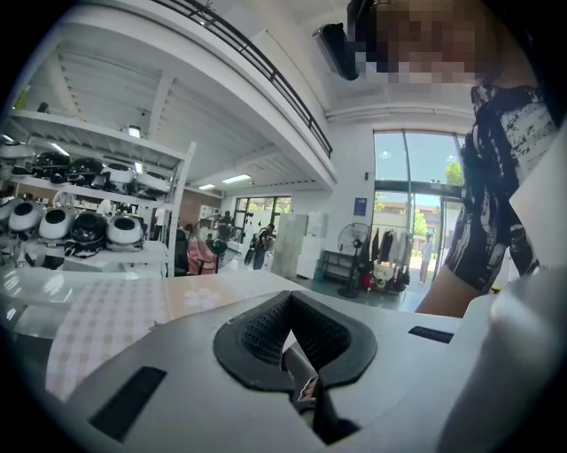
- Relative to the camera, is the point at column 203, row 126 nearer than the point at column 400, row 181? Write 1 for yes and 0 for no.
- 1
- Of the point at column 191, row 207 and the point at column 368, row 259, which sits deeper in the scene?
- the point at column 191, row 207
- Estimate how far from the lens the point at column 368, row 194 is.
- 3.12 metres
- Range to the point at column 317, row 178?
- 3.02 metres
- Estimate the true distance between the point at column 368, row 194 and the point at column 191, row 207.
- 6.50 metres
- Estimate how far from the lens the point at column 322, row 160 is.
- 2.70 metres
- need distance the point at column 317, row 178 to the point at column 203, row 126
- 2.58 metres
